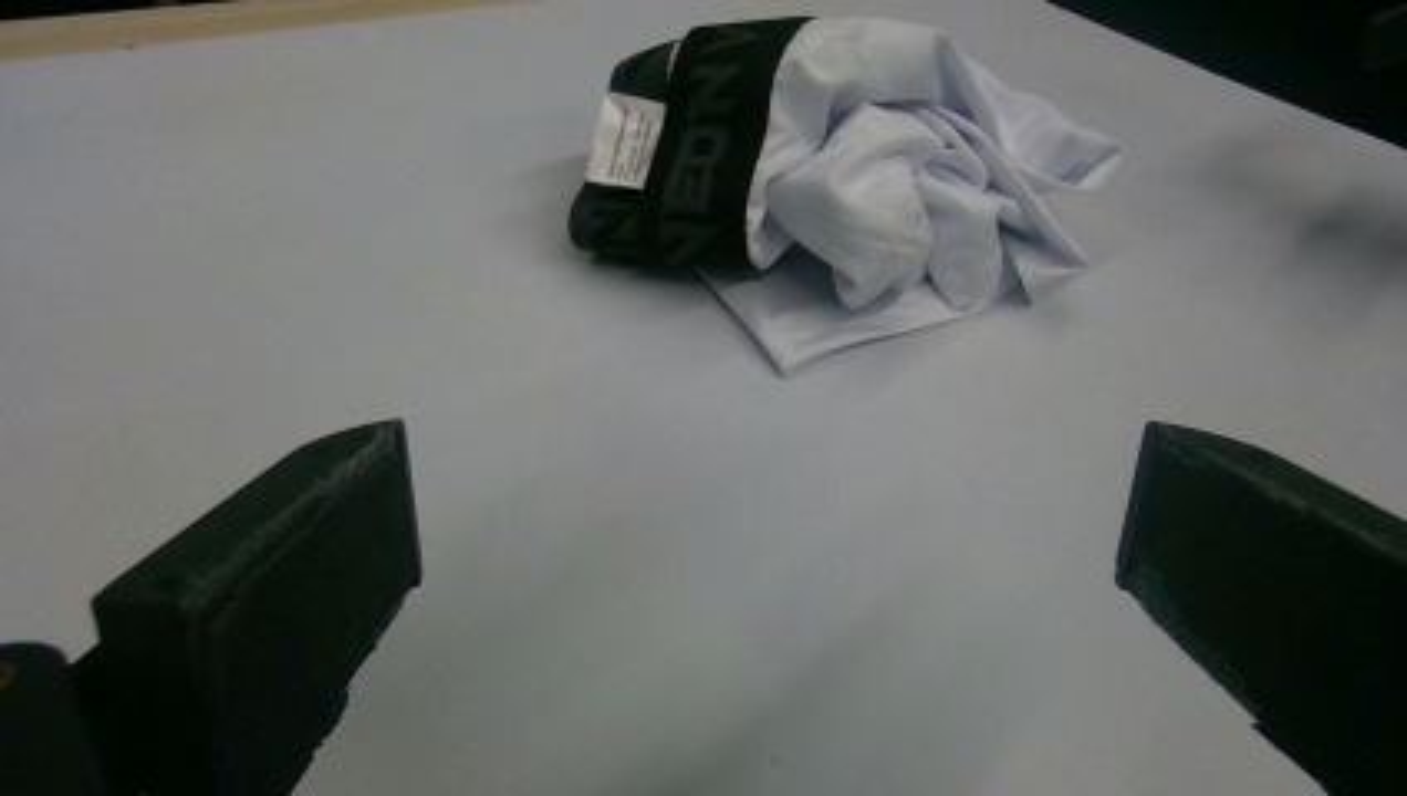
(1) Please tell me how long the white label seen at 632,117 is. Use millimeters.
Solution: 29 millimeters
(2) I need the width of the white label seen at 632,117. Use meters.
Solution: 0.020 meters
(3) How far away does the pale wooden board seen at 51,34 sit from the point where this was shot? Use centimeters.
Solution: 34.3 centimeters
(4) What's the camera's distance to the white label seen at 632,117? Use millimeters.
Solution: 234 millimeters
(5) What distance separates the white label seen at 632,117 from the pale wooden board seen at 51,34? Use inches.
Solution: 12.5 inches
